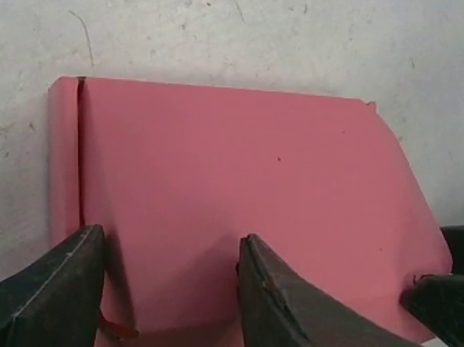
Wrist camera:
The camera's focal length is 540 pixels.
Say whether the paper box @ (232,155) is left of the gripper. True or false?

False

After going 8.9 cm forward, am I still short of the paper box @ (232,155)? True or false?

False

